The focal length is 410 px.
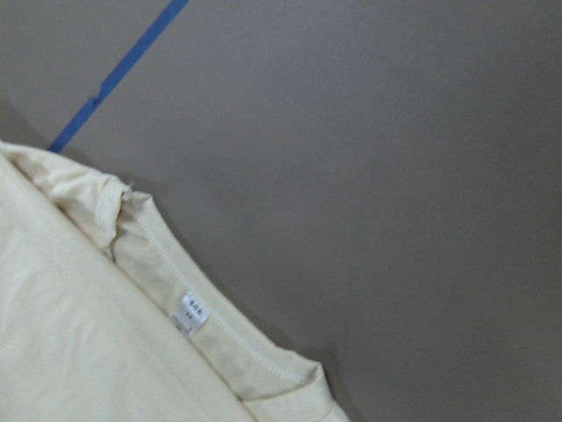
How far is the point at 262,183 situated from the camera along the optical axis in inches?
9.58

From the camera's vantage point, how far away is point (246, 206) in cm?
24.6

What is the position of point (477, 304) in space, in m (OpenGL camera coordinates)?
(0.099, -0.048, -0.206)

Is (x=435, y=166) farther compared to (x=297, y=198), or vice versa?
(x=297, y=198)

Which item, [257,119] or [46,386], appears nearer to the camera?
[257,119]

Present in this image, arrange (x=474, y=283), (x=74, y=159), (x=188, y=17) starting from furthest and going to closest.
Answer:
1. (x=74, y=159)
2. (x=188, y=17)
3. (x=474, y=283)

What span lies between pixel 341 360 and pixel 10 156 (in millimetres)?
275

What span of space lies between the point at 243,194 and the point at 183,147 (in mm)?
52

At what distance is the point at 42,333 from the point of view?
0.29 m

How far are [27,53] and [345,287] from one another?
0.29 meters

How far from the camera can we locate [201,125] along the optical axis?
0.26m

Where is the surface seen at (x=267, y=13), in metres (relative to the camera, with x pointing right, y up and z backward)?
(-0.009, 0.118, -0.244)

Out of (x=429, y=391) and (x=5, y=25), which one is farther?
(x=5, y=25)

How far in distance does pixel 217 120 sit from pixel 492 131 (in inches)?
6.11

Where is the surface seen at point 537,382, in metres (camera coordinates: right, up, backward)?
(0.124, -0.084, -0.196)

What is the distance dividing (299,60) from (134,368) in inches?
8.66

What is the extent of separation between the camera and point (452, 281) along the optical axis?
8.26 inches

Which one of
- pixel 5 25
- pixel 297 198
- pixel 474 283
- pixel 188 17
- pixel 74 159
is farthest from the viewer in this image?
pixel 5 25

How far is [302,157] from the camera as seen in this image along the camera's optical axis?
0.24 metres

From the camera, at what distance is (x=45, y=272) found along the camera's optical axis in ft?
0.96

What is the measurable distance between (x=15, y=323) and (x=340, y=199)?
0.858ft

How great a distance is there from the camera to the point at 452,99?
0.693ft

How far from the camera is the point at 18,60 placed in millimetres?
307
